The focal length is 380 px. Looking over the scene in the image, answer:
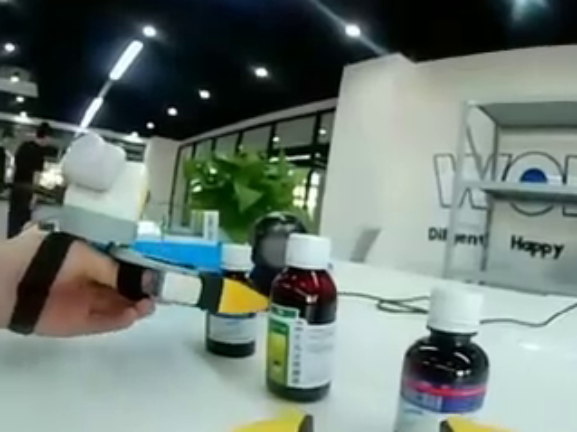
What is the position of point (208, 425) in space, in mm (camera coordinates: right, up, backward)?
(-57, -127, -211)

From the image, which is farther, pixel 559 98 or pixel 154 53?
pixel 154 53

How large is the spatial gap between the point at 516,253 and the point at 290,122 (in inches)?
139.93

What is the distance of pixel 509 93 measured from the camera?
2.494m

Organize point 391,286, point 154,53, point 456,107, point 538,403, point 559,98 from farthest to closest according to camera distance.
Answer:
point 154,53 → point 456,107 → point 559,98 → point 391,286 → point 538,403

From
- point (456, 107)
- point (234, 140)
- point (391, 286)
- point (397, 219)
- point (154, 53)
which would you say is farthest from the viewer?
point (234, 140)

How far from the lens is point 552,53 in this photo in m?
2.181

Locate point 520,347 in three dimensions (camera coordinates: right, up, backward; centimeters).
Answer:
(27.0, -16.0, -37.7)

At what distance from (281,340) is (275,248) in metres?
0.288

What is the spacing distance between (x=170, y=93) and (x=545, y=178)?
5021mm

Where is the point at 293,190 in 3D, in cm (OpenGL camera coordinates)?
(1.3, 6.5, -100.0)

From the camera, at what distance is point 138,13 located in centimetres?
333.5

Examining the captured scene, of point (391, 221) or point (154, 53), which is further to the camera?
point (154, 53)

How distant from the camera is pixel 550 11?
2006 mm

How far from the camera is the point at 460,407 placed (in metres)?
0.161

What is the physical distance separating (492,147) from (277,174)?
226.6 centimetres

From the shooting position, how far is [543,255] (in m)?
2.178

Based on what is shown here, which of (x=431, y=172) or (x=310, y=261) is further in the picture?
(x=431, y=172)

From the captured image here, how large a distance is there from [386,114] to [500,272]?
1.779m

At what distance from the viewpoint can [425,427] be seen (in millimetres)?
165

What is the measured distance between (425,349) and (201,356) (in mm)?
222

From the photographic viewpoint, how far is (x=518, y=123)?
2.340 meters

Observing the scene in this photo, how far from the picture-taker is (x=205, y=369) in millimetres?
300
